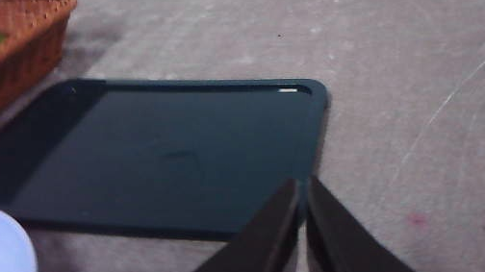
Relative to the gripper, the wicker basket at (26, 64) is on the left.
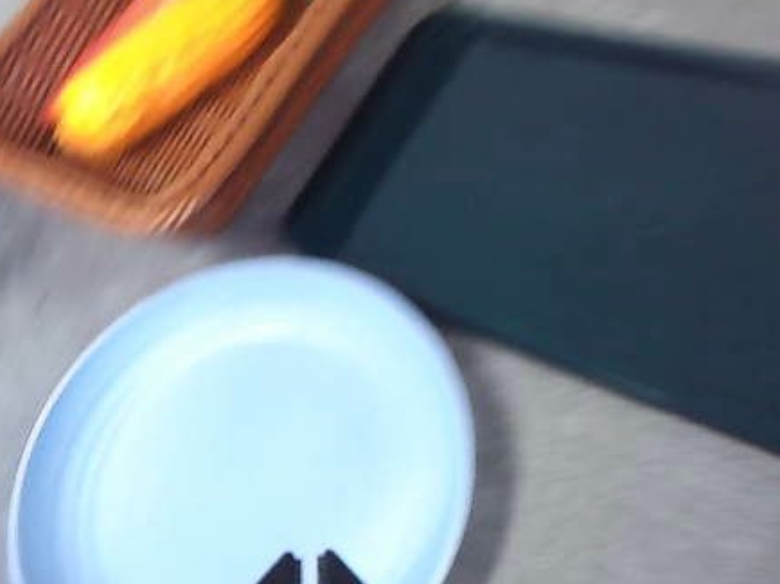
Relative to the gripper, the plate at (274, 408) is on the left.
